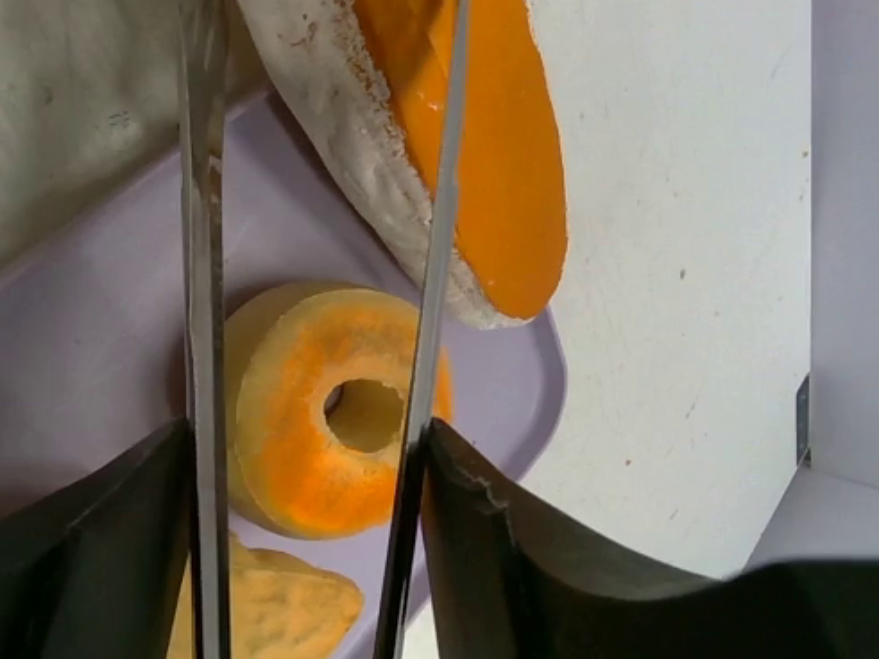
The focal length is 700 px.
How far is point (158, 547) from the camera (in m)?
0.12
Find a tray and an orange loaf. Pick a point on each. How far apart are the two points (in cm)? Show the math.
Tray: pixel (52, 368), depth ~ 18.6 cm
Orange loaf: pixel (307, 344), depth ~ 19.9 cm
Gap across the image ~ 6.8 cm
Depth gap = 19.9 - 18.6 = 1.3 cm
Distance = sqrt(gap across the image**2 + depth gap**2) = sqrt(6.8**2 + 1.3**2) = 6.9 cm
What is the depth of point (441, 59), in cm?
17.5
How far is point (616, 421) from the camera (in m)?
0.42
